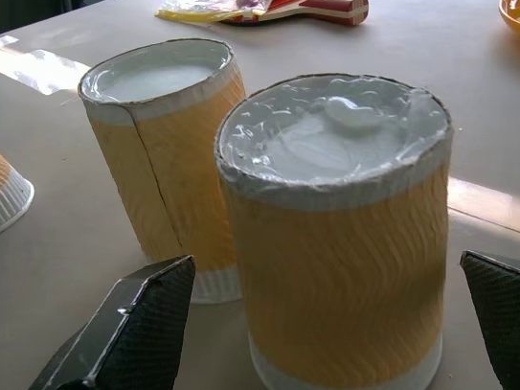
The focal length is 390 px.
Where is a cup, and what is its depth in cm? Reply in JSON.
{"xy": [332, 161], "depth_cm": 8.2}
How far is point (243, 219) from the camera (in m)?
0.088
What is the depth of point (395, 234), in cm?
8.2
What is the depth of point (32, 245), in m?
0.201
